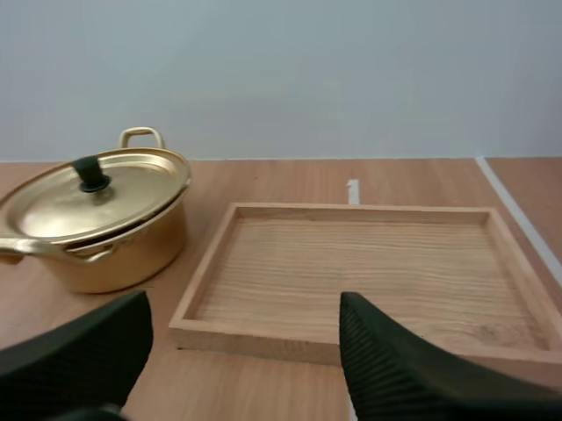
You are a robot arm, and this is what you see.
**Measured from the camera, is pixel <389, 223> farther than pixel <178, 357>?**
Yes.

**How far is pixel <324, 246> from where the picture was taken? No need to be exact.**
~32 centimeters.

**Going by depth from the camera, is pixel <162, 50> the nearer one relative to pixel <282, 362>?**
No.

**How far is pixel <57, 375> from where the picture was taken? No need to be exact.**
~7 centimeters.

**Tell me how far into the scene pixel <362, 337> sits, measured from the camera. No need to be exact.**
~9 centimeters.

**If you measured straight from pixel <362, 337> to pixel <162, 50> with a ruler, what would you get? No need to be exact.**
~45 centimeters.

